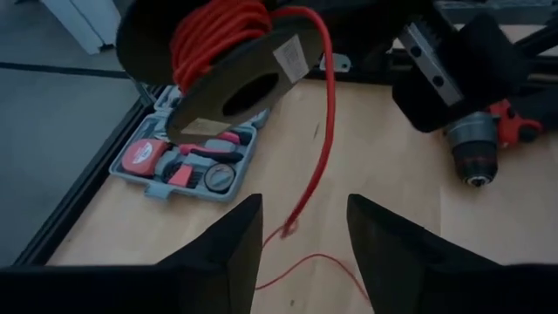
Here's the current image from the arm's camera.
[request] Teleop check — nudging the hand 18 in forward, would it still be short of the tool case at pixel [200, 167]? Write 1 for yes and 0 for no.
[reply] 0
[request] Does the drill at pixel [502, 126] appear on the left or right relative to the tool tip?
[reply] right
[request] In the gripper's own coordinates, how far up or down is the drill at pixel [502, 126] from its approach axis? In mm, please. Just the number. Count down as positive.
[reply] 23
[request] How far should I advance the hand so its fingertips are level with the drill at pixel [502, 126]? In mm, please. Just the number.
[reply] 234
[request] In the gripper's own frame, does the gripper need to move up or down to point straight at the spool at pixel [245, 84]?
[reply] up
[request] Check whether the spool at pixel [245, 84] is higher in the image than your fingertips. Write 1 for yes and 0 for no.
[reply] 1
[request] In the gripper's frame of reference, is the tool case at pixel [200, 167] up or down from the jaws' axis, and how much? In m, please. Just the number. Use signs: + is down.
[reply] 0.092
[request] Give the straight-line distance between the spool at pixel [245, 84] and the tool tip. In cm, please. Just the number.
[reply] 5.2
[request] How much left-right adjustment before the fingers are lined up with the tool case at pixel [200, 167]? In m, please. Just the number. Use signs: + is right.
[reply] -0.125
